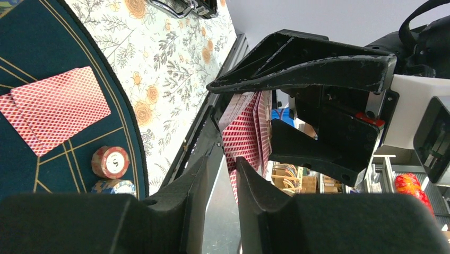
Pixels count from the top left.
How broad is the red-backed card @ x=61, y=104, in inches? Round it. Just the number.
3
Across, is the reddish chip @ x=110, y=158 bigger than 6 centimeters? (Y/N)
N
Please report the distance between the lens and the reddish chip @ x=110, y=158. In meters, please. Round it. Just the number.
0.27
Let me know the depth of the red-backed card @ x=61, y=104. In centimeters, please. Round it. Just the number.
24
